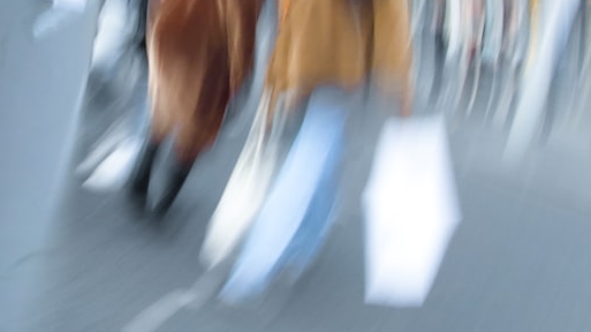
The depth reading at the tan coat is 4.41 meters.
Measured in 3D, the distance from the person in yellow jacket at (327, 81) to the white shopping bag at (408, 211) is 0.48 meters.
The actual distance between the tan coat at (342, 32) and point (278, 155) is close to 0.66 meters.
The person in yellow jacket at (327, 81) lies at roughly 4.53 meters from the camera.
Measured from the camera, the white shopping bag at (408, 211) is 4.66 meters away.
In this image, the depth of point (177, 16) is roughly 4.74 meters.
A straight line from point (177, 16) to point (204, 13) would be 0.09 meters long.
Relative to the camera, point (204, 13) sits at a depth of 4.69 meters.
